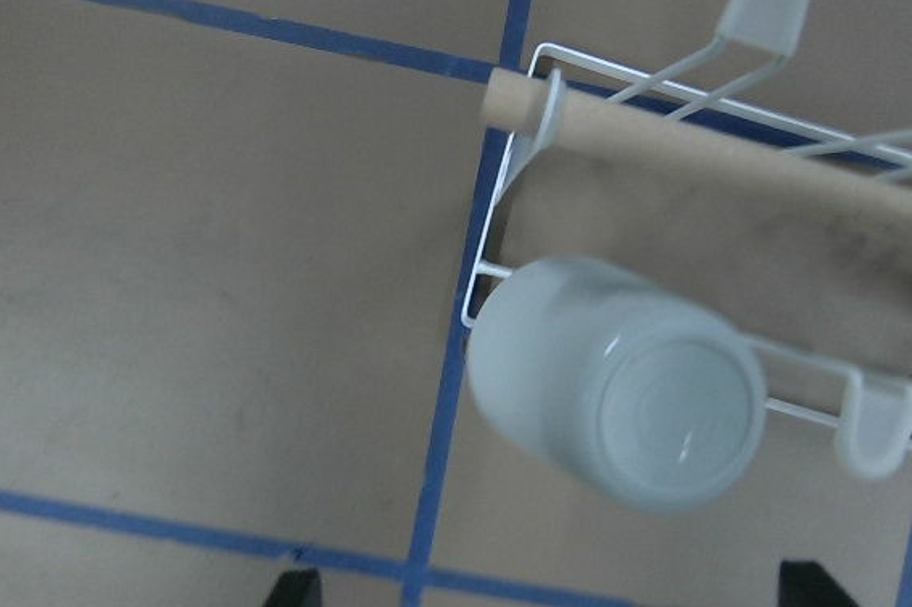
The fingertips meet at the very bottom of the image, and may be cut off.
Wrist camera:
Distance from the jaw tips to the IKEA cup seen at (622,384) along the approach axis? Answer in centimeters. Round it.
4
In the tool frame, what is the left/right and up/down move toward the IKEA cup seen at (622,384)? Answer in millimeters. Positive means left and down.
[-22, -35]
